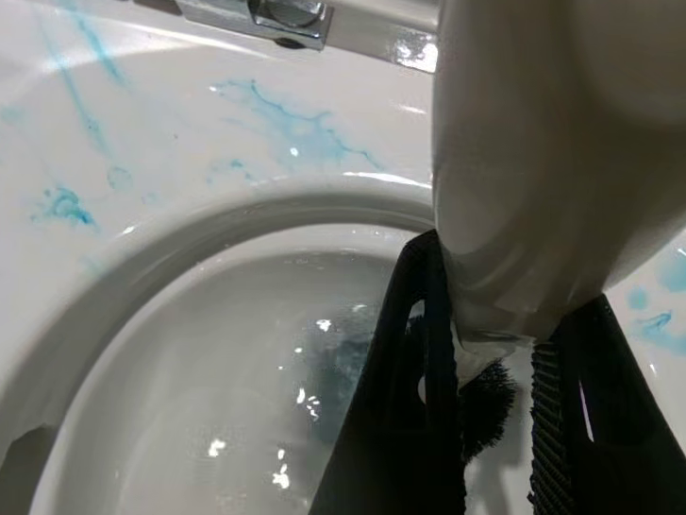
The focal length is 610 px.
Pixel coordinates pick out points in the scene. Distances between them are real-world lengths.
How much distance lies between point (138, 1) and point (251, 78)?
2.15 inches

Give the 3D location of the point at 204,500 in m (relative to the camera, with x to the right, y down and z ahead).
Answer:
(-0.082, 0.147, 0.380)

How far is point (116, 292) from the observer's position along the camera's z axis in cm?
27.4

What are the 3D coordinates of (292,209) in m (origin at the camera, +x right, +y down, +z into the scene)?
(-0.021, -0.021, 0.275)

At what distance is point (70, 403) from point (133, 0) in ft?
0.61

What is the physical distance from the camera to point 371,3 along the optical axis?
216 millimetres

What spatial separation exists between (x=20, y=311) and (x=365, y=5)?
6.78 inches

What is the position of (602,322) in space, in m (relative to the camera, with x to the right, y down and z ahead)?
(0.042, 0.010, 0.094)

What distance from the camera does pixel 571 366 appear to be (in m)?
0.09

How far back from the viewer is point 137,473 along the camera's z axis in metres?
0.35

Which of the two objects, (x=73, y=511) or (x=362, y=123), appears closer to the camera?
(x=362, y=123)

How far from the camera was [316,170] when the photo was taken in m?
0.25

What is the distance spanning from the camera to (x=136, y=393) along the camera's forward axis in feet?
1.12

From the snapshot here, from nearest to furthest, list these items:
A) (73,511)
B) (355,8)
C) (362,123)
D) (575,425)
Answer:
(575,425) < (355,8) < (362,123) < (73,511)

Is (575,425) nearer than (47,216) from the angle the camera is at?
Yes

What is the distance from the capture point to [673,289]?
0.24m

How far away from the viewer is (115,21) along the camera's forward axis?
0.26 metres

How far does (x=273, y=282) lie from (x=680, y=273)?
20.5 cm

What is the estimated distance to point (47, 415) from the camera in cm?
29.5

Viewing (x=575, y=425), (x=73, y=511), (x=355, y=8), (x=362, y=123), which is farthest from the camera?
(x=73, y=511)

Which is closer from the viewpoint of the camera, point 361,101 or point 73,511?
point 361,101

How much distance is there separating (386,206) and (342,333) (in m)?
0.16

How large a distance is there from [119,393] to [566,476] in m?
0.29
